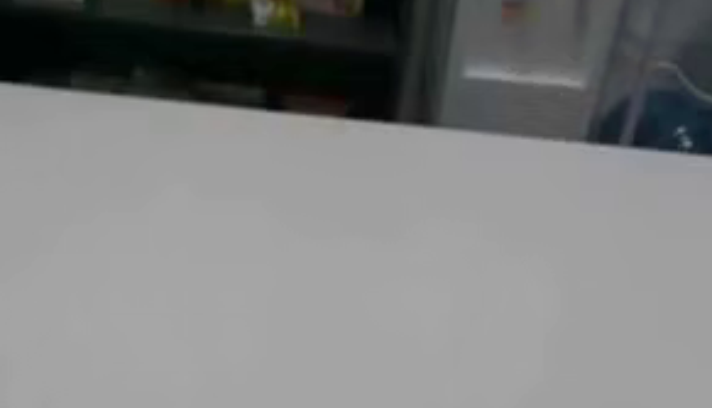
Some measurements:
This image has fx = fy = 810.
From this vantage point, how far off is the spot at pixel (243, 84) in centimetres? Roughly is fine. Answer: 183
From this vantage point, how far off is the spot at pixel (417, 57) in centimetres? Roughly is fine. Answer: 163
From this vantage point, how far off is the spot at pixel (681, 23) in centimetres? Roughly is fine. Answer: 182
From this vantage point, how far off is the spot at pixel (267, 326) in centimetres? Roughly is fine. Answer: 31
From this vantage point, how far off is the spot at pixel (23, 389) in centimetres? Roughly is fine. Answer: 27
From this vantage point, how far off is the spot at pixel (297, 133) in centimetres? Roughly is fine. Answer: 45
How long would a straight line from the spot at pixel (441, 135) to the spot at pixel (297, 133) be in centimetres? Roughly is fine. Answer: 8
camera to the spot at pixel (441, 135) distance pls
(Unit: centimetres) Roughly is fine. Answer: 46
